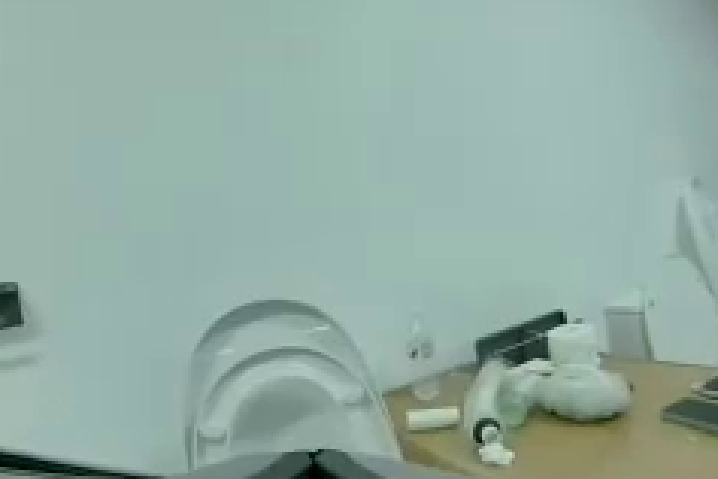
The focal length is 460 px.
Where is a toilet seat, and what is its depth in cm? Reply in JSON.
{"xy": [255, 353], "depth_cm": 79.2}
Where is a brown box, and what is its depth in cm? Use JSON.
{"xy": [649, 456], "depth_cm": 54.6}
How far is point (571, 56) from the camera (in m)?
1.494
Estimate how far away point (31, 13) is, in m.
0.950
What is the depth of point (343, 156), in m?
1.163
